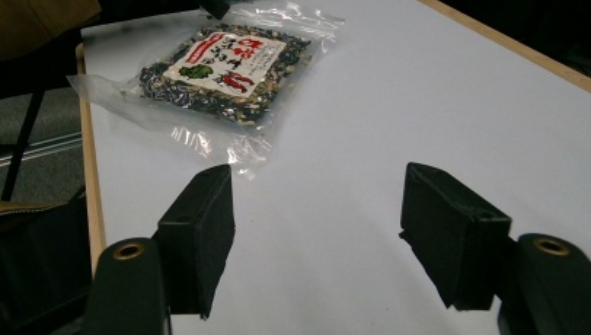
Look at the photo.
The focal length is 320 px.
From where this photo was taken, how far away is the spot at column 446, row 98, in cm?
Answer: 34.4 cm
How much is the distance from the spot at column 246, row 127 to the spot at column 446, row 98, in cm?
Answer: 21.9 cm
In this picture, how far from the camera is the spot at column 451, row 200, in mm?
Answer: 76 mm
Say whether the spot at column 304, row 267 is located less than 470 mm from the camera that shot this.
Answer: yes
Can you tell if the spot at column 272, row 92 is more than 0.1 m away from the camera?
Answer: yes
